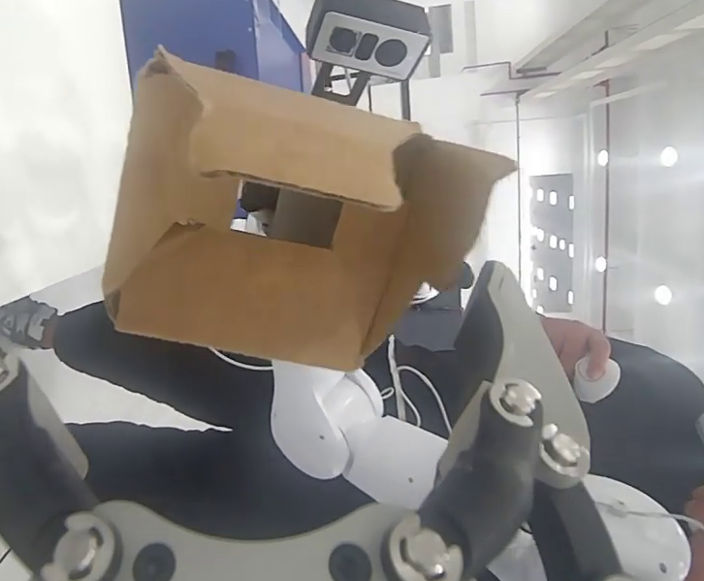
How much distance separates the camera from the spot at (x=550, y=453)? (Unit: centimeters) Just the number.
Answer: 9.0
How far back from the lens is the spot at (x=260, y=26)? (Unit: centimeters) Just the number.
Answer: 72.0
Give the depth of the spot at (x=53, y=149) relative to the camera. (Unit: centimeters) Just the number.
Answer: 43.4
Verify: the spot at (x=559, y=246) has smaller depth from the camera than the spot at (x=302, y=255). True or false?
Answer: False
